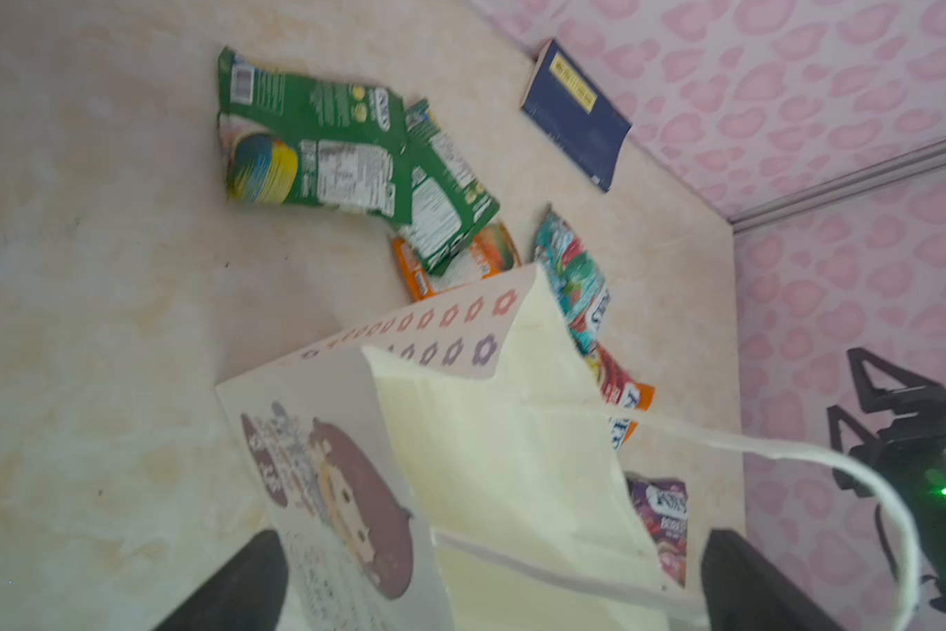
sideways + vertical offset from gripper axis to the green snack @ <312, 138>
15.4cm to the left, then 1.4cm up

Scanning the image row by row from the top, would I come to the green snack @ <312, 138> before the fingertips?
yes

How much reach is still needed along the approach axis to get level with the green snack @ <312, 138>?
approximately 36.8cm

